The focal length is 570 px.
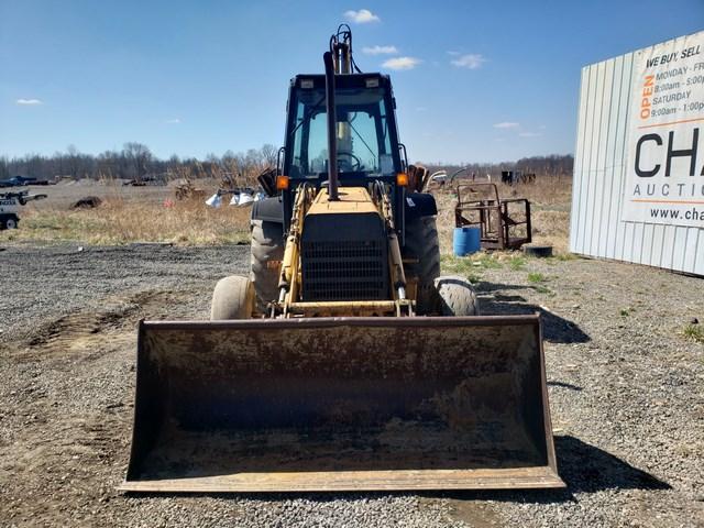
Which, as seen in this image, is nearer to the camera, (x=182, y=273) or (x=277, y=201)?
(x=277, y=201)

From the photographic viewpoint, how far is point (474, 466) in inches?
132

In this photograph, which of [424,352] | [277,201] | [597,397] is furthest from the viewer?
[277,201]

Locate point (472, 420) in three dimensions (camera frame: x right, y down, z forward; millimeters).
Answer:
(767, 998, 3646)

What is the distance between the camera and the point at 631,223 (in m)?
10.8

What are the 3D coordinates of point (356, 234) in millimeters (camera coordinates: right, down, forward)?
(40, -236, 4637)

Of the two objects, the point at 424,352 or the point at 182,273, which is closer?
the point at 424,352

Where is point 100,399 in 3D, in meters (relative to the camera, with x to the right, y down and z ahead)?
(-2.06, 1.12, 4.70)

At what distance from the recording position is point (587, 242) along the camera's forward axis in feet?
39.7

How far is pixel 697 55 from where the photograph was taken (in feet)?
30.0

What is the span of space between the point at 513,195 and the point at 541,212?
10.7 m

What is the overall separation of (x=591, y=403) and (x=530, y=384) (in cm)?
124

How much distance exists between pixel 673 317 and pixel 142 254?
11.7m

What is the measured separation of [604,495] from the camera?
320cm

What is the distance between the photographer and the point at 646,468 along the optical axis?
11.5 ft

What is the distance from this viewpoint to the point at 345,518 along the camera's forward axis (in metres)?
3.01

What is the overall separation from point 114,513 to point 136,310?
17.7 feet

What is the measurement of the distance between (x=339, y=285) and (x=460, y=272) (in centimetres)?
644

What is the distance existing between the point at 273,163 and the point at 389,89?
46.6 ft

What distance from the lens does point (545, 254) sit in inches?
490

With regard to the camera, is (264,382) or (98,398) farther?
(98,398)

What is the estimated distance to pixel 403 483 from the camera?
3.21m

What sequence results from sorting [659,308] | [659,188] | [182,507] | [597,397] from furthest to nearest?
[659,188] → [659,308] → [597,397] → [182,507]
